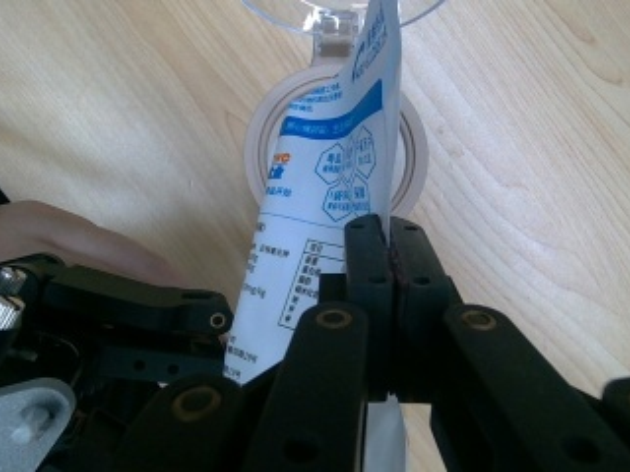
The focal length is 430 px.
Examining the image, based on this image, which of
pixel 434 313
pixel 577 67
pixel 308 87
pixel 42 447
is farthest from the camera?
pixel 577 67

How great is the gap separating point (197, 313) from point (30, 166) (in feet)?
0.704

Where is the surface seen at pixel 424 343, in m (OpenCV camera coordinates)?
(0.021, 0.021, 0.082)

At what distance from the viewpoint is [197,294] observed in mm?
139

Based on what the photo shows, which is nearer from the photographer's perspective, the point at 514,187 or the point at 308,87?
the point at 308,87

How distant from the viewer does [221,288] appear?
0.277m

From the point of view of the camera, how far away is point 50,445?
0.120 metres

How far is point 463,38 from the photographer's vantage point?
0.270 m

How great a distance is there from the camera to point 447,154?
0.272 m

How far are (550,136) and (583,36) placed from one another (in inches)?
2.76

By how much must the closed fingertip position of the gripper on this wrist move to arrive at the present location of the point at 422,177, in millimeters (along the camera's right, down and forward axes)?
(30, -32, 71)

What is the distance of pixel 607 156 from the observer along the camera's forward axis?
272 millimetres

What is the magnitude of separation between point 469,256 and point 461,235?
0.015m

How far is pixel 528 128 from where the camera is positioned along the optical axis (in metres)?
0.271

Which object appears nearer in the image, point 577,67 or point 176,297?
point 176,297

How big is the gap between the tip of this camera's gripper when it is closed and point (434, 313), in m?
0.033

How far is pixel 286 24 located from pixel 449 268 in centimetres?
18.7

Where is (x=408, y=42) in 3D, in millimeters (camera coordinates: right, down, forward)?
(60, -124, 270)

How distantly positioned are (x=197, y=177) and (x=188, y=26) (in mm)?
94

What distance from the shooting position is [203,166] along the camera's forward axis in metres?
0.273

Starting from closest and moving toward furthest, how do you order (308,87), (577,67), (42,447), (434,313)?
(434,313) < (42,447) < (308,87) < (577,67)

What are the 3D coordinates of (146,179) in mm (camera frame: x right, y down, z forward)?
(-104, -35, 274)

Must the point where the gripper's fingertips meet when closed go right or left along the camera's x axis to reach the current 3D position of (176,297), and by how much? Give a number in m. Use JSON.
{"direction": "left", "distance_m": 0.057}

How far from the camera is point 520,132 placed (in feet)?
0.890

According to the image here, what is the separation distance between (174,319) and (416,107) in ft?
0.693

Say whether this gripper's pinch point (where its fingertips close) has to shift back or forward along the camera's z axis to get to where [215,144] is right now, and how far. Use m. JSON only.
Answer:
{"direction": "forward", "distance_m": 0.161}
